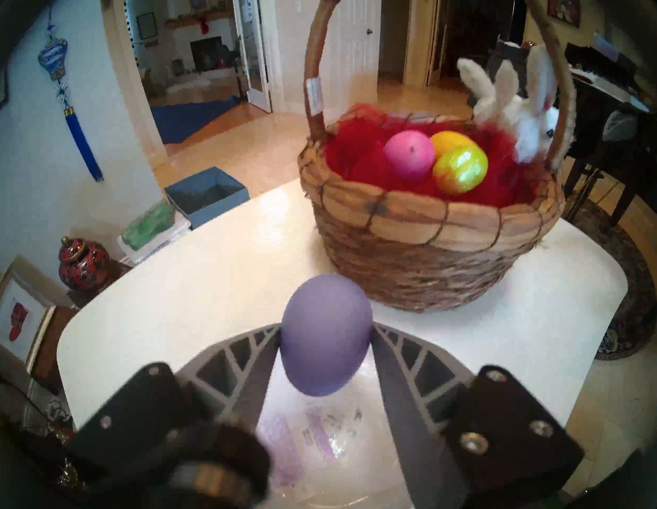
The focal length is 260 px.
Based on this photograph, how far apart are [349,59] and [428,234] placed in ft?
11.088

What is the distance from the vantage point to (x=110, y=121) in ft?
2.974

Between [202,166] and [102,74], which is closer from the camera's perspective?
[102,74]

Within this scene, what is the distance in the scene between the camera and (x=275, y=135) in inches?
103.44

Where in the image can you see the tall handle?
[315,64]

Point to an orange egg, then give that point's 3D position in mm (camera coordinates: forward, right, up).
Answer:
[450, 139], at (205, 102, 97)

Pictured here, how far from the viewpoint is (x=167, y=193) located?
1301mm

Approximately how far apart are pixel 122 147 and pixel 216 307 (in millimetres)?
1214

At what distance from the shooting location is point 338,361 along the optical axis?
3.96 inches

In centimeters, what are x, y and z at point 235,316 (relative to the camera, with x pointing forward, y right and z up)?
(24.8, -9.2, -6.2)

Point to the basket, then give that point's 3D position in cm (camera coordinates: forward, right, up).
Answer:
(427,229), at (15.5, 6.1, 1.5)

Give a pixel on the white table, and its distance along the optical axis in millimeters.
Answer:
(222, 266), 294 millimeters

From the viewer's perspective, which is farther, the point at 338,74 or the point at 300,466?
the point at 338,74

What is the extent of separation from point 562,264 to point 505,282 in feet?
0.336

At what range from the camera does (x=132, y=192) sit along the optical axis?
110.4cm

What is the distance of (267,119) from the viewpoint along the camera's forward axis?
3021 mm

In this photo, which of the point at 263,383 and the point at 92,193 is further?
the point at 92,193

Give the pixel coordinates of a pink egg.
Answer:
(408, 154)

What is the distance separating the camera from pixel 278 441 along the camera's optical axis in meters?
0.162

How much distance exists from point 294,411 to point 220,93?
16.240 ft

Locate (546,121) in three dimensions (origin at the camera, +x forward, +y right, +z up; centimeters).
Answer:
(18.5, 18.8, 11.5)

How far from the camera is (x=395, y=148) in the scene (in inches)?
7.53

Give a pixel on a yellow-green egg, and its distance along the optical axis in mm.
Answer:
(460, 169), 179 mm
